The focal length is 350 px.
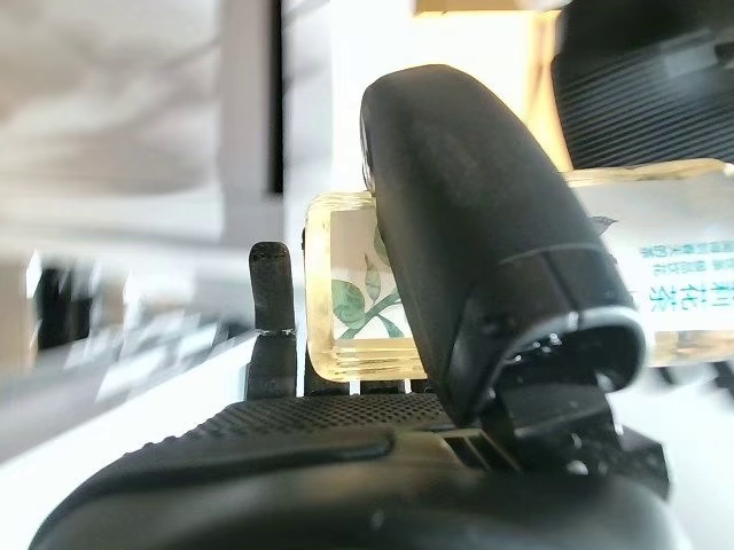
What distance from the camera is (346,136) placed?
270 mm

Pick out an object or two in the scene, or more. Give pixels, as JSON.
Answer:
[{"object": "bottle", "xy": [343, 303]}]
